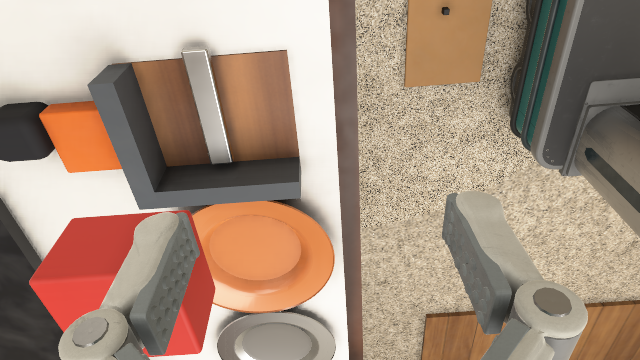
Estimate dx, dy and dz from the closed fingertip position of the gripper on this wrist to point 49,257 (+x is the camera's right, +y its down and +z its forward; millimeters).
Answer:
(-99, 17, 35)

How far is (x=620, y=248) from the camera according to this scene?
173.6 cm

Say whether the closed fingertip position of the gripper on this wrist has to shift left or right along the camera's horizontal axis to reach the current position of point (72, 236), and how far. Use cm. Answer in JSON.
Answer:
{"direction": "left", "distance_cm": 9.5}

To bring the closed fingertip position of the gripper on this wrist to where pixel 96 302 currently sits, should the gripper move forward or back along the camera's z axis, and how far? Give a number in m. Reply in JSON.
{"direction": "forward", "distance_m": 0.033}

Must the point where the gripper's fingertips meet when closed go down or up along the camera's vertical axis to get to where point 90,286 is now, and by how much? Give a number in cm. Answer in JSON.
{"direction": "down", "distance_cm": 2.5}

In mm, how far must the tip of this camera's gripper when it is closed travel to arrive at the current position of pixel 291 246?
274

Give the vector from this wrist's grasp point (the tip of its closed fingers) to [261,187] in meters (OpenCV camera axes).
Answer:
(-0.042, -0.006, 0.190)

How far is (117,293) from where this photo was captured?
9.4 cm

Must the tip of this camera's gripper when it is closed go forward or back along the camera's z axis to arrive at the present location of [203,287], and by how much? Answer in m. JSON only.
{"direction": "forward", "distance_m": 0.062}

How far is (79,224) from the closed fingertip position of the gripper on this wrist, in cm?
10.8

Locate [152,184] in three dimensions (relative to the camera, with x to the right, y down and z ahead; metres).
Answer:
(-0.122, 0.003, 0.307)

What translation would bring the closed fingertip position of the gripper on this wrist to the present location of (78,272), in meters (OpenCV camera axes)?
(-0.084, 0.021, 0.028)

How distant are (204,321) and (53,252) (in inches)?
2.52

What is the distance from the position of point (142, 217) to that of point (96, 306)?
36 millimetres

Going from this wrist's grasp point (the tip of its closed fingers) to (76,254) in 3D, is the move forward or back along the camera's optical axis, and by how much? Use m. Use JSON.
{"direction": "forward", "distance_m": 0.036}

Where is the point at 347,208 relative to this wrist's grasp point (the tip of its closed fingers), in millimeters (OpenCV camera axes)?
(28, 16, 295)

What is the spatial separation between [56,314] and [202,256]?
2.21 inches

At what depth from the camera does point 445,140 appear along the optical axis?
141.4 centimetres

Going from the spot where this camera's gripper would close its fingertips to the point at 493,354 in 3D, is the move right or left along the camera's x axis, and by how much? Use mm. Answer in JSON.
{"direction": "right", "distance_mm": 32}

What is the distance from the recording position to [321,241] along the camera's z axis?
366 millimetres
